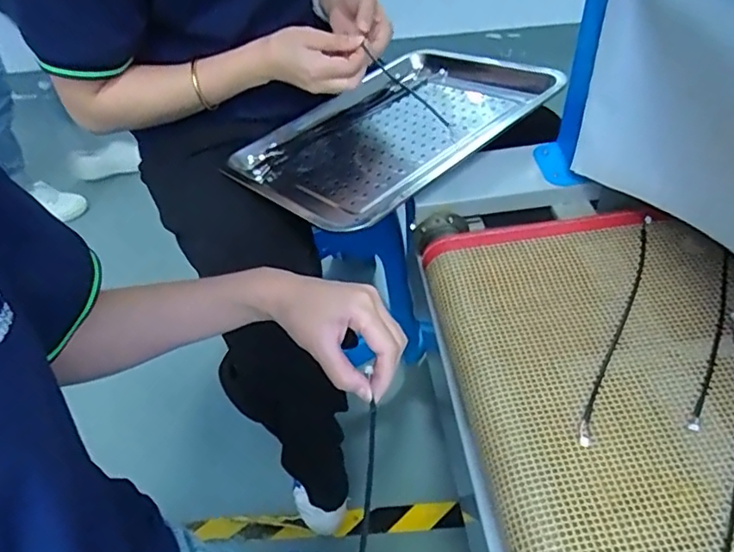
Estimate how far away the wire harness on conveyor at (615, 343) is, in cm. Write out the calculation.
Opposite edges: (651, 218), (581, 446)
Actual size ≈ 21.9 cm
Size in pixels = √((651 − 581)² + (446 − 218)²) = 239 px
Focal length ≈ 570 px
Distance from the camera = focal length × actual size ÷ size in pixels = 570 × 21.9 ÷ 239 = 52.2 cm
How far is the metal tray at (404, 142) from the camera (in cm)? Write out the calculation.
Opposite edges: (224, 170), (565, 77)
Actual size ≈ 46.9 cm
Size in pixels = √((565 − 224)² + (170 − 77)²) = 353 px
Distance from the camera = focal length × actual size ÷ size in pixels = 570 × 46.9 ÷ 353 = 75.7 cm
